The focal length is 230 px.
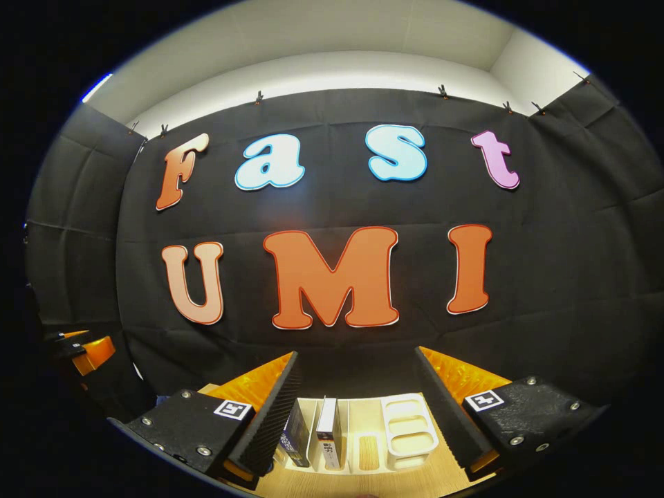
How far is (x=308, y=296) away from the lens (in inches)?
22.40

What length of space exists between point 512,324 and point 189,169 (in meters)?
1.292

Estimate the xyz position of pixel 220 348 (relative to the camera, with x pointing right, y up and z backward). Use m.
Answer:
(-0.383, -0.372, -0.611)

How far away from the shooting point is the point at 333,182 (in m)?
0.607

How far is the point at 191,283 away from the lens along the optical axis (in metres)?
0.591

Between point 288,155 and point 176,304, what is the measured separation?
0.654 m

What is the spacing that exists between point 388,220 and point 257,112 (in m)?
0.678

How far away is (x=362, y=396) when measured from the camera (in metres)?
0.564

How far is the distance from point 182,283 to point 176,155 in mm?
514

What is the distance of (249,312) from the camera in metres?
0.581

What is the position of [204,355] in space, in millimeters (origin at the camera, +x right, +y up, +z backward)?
(-452, -410, -597)

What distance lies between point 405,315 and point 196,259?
2.130 feet

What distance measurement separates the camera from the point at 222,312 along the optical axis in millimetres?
579

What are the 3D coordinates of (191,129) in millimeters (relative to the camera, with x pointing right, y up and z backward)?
(-547, 517, -602)

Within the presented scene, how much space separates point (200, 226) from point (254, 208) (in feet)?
0.641

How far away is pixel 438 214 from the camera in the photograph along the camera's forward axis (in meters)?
0.580

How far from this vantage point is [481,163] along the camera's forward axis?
0.600m

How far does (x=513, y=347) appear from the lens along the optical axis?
54.0 centimetres
